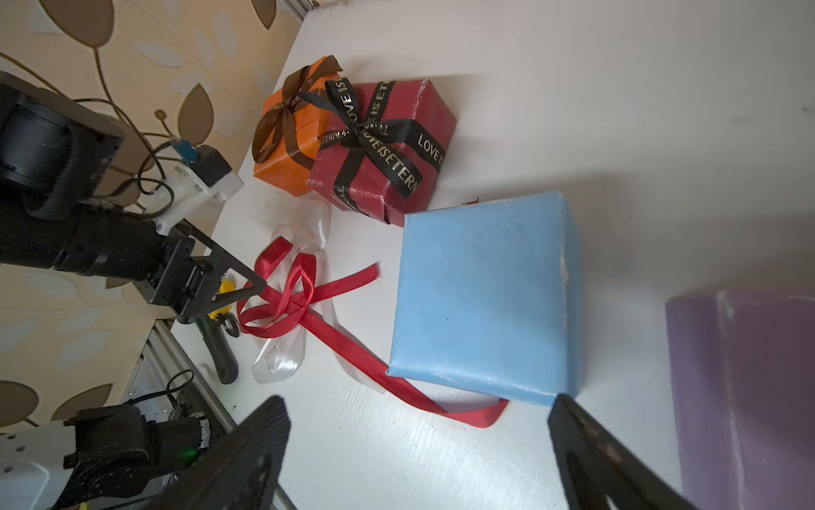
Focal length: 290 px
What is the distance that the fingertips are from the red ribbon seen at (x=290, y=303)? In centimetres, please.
37.4 centimetres

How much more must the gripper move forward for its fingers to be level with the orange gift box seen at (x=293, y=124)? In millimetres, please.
366 millimetres

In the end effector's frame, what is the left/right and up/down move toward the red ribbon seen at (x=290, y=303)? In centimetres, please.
18.6 centimetres to the left; 16.6 centimetres down

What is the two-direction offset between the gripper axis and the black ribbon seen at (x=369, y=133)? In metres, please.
0.052 metres to the left; 0.054 metres up

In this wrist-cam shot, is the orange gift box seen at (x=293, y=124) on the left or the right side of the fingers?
Left

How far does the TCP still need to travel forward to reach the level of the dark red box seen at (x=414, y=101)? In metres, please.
0.268 metres

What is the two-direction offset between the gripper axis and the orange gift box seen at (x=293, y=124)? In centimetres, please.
17.3 centimetres to the left; 5.6 centimetres up

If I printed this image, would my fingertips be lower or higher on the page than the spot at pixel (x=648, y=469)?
Higher

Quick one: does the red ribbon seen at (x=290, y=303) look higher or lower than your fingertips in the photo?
Higher

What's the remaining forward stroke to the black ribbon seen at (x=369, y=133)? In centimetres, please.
27.3 centimetres

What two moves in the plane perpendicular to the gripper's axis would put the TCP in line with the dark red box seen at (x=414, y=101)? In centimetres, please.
0.2 centimetres to the left; 8.4 centimetres up

